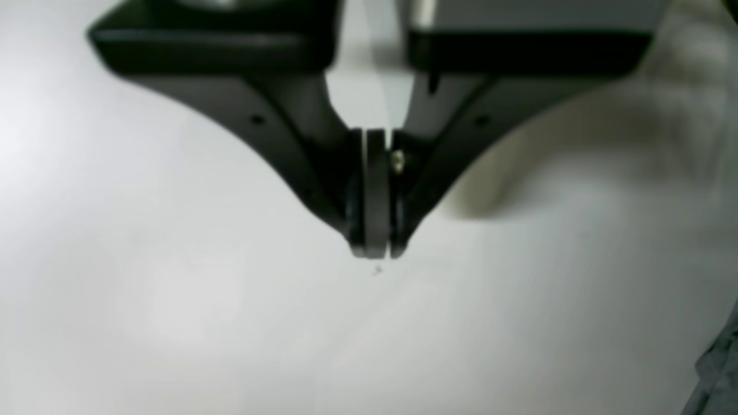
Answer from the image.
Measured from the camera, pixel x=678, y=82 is 191mm away.
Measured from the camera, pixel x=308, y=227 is 160mm away.
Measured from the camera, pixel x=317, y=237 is 162mm away.
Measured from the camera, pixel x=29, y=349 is 140mm away.
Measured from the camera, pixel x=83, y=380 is 150mm away.
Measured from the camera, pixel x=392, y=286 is 175mm away.
